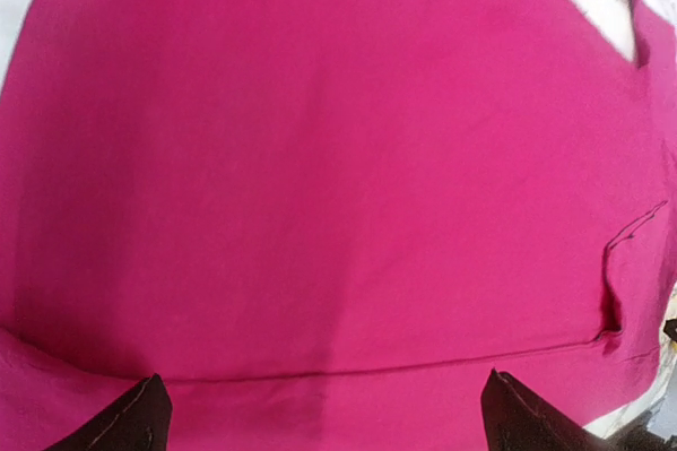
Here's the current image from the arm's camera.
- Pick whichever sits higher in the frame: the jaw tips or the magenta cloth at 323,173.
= the magenta cloth at 323,173
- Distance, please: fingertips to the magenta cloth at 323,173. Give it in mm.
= 89
